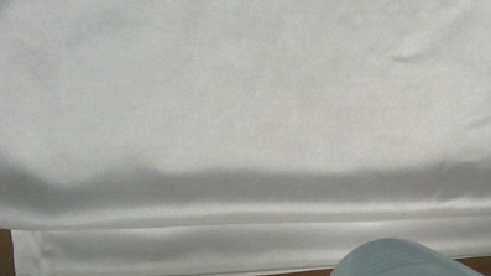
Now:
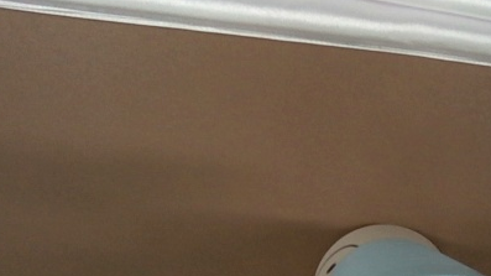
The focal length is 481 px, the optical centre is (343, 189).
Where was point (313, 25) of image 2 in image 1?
out of view
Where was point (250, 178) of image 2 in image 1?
out of view
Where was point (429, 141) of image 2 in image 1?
out of view
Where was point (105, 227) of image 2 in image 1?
out of view
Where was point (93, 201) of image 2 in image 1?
out of view
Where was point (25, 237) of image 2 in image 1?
out of view
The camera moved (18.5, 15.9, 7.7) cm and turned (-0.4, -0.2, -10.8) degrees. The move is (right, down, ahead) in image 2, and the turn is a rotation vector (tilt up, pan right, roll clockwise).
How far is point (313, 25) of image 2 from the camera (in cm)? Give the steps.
In image 1: out of view, so can't triangulate
Depth ≈ 27.5 cm
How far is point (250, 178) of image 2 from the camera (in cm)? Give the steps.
In image 1: out of view, so can't triangulate
Depth ≈ 29.2 cm
